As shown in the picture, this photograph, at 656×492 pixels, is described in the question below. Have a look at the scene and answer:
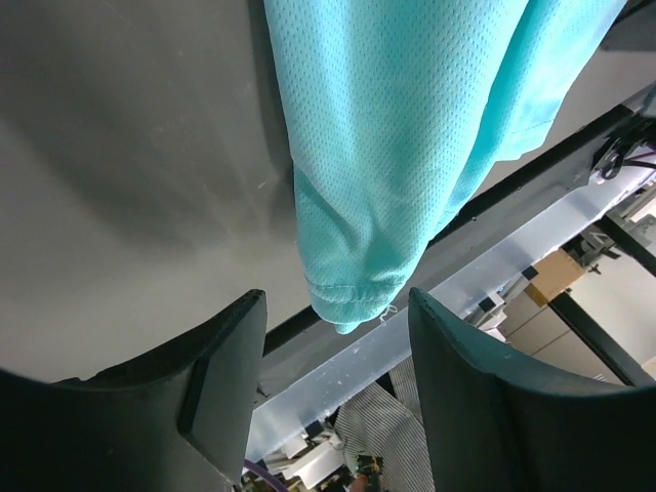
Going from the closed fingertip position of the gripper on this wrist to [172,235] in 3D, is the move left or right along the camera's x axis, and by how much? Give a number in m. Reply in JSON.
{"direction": "left", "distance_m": 0.056}

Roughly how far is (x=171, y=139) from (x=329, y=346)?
0.968ft

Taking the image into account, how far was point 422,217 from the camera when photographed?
13.6 centimetres

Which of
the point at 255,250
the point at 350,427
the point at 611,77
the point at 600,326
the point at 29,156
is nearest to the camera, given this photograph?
the point at 29,156

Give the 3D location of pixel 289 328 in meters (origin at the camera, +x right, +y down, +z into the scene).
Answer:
(-0.032, 0.059, 0.291)

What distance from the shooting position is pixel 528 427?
54mm

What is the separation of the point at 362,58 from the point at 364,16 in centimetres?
1.1

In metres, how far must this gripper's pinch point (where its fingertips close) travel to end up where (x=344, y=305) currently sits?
0.022

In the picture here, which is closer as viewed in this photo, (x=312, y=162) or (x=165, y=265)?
(x=312, y=162)

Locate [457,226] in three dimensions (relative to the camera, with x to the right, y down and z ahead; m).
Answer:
(0.103, -0.017, 0.332)

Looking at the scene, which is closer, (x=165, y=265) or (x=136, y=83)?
(x=136, y=83)

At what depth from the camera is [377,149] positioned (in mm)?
124

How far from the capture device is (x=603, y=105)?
31.5 cm

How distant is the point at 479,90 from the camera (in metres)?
0.109

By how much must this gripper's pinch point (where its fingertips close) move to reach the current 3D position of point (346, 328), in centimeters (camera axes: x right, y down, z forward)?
(0.5, 1.9, 3.7)

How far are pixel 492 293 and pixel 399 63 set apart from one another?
832 mm

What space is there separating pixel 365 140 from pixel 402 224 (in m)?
0.033

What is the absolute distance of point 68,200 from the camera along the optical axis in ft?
0.337

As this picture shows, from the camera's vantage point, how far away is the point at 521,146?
0.727ft

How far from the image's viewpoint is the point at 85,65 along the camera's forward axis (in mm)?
81

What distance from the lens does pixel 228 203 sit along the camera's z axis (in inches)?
5.56

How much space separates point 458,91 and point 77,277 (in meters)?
0.127

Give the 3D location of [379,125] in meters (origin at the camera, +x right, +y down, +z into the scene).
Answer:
(0.014, -0.036, 0.118)

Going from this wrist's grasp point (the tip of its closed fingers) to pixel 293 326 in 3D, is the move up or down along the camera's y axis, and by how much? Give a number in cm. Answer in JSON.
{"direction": "down", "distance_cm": 3.9}

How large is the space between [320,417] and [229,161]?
701 mm

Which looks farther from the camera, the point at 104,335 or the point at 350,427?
the point at 350,427

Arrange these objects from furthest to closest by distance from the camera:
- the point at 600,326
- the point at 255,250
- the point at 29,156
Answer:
the point at 600,326 → the point at 255,250 → the point at 29,156
